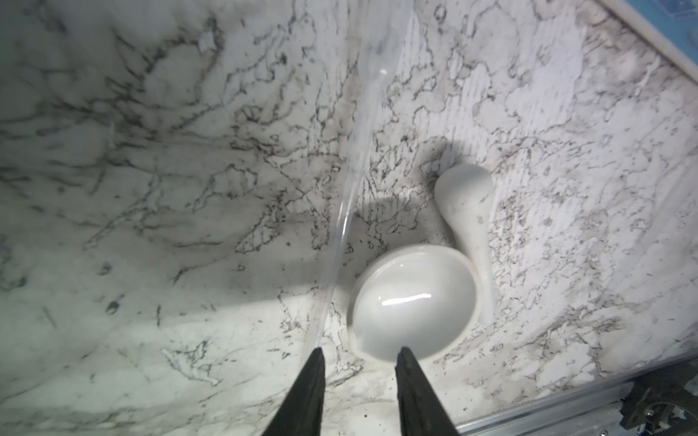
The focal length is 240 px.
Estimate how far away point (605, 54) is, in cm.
12.0
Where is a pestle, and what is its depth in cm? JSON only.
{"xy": [464, 189], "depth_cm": 10.0}
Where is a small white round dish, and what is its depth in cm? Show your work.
Pixel: (418, 291)
Endpoints: (349, 311), (482, 294)
Span in the image = sqrt((482 - 349)^2 + (311 - 294)^2) = 134 px
Actual span ≈ 6.1 cm
Depth = focal length * actual span / span in the image = 240 * 6.1 / 134 = 10.9 cm
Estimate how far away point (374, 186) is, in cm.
11.1
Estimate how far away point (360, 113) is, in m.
0.099
